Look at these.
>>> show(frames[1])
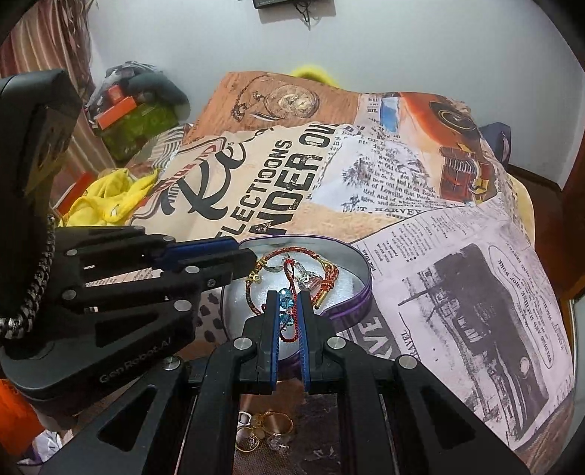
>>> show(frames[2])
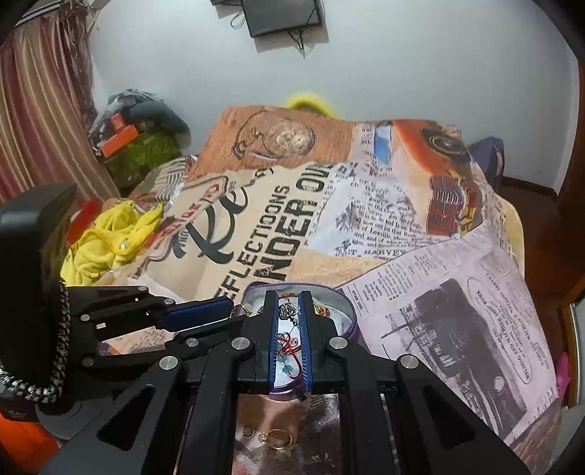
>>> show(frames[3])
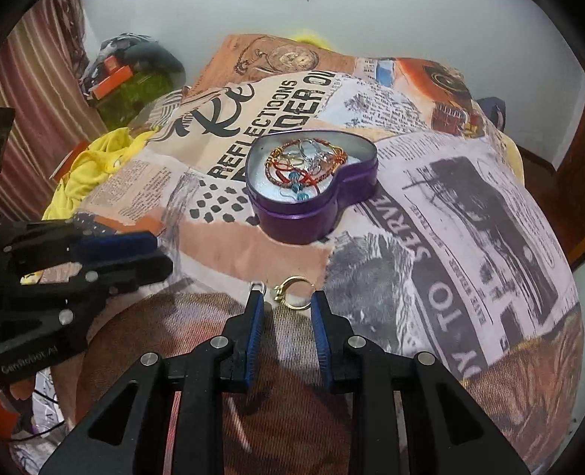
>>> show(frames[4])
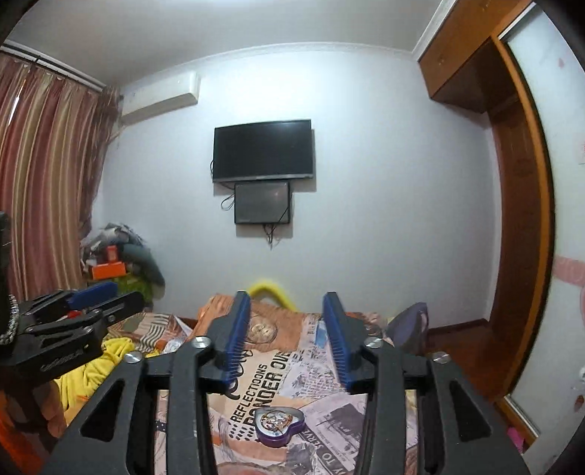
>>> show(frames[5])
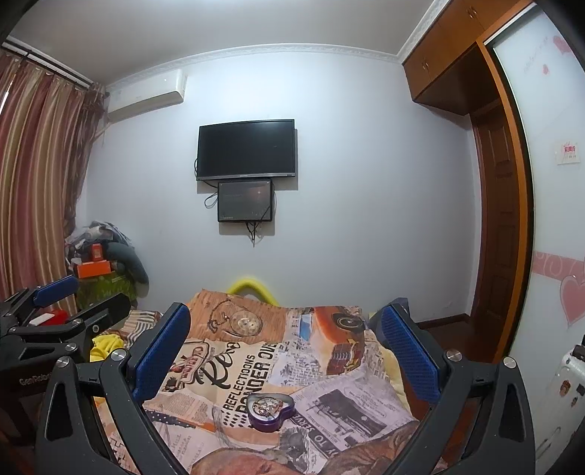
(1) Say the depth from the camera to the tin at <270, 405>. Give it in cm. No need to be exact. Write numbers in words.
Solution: Thirty-eight centimetres.
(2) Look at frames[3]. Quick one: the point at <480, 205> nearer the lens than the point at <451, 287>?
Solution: Nope.
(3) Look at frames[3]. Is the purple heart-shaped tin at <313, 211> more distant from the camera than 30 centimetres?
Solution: Nope.
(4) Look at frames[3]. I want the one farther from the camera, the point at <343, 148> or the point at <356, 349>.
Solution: The point at <343, 148>.
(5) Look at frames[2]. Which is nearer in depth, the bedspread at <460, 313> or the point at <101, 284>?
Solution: The bedspread at <460, 313>.
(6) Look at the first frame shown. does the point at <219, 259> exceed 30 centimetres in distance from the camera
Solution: Nope.
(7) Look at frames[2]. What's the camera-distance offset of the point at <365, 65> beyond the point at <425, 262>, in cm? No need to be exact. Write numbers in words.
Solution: Seventy-three centimetres.
